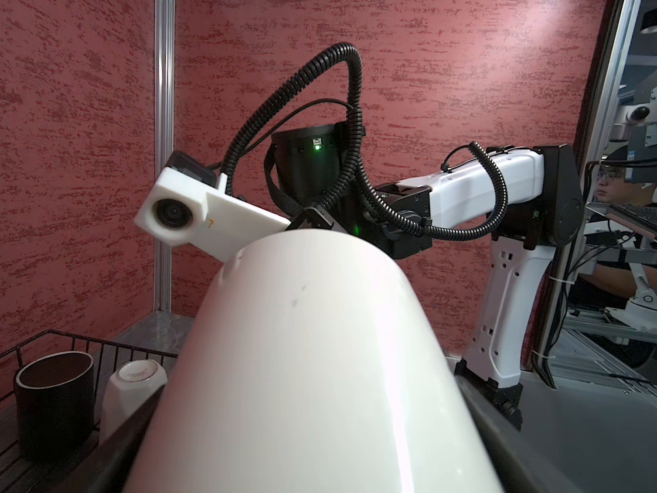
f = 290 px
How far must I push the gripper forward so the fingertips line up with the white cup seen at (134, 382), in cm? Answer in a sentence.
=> The white cup seen at (134, 382) lies ahead of the gripper tips, along the gripper axis, by 18.9 centimeters.
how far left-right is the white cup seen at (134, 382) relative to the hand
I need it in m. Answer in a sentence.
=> The horizontal offset in the image from the tool tip to the white cup seen at (134, 382) is 0.216 meters to the left.
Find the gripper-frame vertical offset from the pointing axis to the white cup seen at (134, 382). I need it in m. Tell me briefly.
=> You'd move 0.237 meters down.
